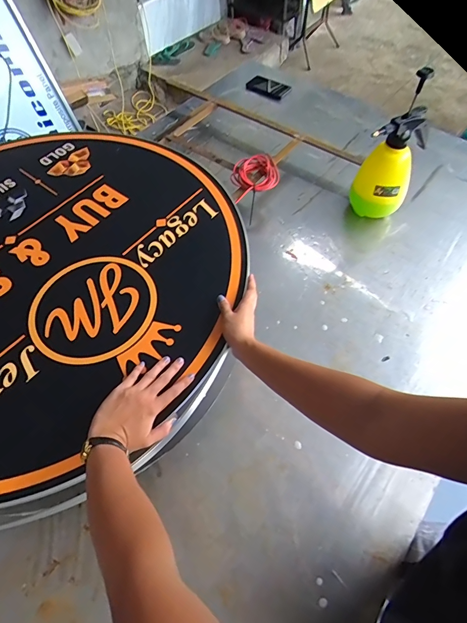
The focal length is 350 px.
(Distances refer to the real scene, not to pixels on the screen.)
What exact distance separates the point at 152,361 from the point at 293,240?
548 mm

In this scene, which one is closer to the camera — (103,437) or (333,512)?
(103,437)

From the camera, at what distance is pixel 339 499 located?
0.634m

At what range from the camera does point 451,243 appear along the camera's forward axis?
91.1 centimetres

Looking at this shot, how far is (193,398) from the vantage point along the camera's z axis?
58.4 cm

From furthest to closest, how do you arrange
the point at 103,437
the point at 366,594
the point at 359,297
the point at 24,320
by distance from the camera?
the point at 359,297 > the point at 24,320 > the point at 366,594 > the point at 103,437

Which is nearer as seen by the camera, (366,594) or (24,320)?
(366,594)

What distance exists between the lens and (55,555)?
0.597 metres

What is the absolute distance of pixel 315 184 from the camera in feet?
3.693

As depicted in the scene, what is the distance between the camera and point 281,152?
4.220ft

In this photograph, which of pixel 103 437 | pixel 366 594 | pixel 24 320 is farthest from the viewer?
pixel 24 320

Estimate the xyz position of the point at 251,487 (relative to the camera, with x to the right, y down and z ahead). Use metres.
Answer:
(0.033, 0.320, 0.644)

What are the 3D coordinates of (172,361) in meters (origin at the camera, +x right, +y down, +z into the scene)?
(-0.105, 0.085, 0.604)

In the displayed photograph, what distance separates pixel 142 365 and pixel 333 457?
39.3 cm

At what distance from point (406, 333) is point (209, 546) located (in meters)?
0.592

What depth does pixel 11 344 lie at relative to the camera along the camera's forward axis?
635mm

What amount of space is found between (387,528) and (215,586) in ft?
1.005

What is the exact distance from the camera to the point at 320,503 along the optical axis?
63.3 centimetres

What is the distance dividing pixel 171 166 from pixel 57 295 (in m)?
0.464

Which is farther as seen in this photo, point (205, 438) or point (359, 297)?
point (359, 297)

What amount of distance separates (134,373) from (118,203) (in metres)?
0.459

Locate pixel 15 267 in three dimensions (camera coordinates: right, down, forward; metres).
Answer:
(-0.448, -0.091, 0.732)

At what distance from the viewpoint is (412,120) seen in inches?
31.66
